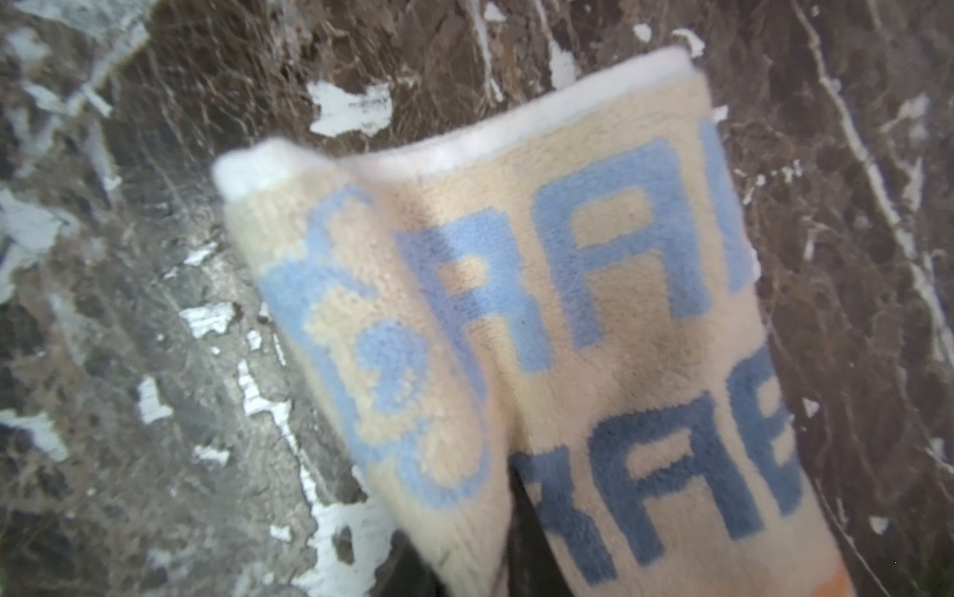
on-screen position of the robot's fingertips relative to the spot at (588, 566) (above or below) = Above
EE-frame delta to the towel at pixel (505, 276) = Right by 0.4 inches, up by 2.1 inches, forward by 0.7 inches
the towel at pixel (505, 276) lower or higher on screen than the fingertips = Higher
